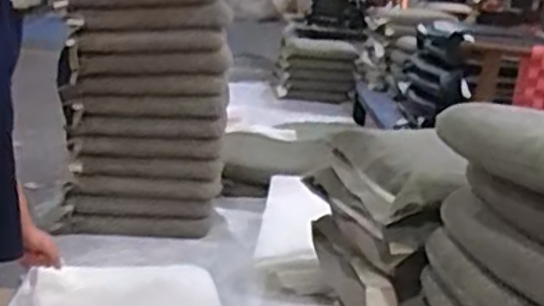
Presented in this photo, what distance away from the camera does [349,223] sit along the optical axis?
4.886ft

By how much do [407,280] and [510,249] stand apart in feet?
1.102

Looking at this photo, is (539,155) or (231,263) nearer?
(539,155)

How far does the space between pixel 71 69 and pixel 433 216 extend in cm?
125.1

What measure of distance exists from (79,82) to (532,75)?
126.4 centimetres

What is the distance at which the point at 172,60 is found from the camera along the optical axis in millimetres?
2135

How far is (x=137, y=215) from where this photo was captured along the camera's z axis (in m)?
2.265

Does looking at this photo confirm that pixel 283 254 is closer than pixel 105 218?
Yes

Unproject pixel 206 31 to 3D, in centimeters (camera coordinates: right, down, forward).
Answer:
(-18.0, -33.2, 212.0)

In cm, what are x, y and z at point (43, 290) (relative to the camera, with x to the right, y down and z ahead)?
(-51.4, 30.8, 169.2)

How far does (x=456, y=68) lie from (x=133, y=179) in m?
1.200

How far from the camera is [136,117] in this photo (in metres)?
2.189

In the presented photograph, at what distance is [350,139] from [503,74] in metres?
1.096

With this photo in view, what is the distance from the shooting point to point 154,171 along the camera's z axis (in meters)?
2.232

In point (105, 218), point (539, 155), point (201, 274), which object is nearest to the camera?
point (539, 155)

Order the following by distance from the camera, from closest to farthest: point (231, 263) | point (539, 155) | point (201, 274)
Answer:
point (539, 155), point (201, 274), point (231, 263)

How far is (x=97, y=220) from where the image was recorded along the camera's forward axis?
226.7 cm

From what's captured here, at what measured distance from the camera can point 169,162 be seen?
222.6 centimetres

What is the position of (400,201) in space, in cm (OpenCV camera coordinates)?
(20.4, 7.8, 123.4)

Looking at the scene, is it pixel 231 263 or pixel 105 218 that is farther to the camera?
pixel 105 218

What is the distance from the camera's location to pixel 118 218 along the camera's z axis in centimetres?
226.7

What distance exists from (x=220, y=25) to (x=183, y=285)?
75.8 centimetres

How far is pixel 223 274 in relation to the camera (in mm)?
2045
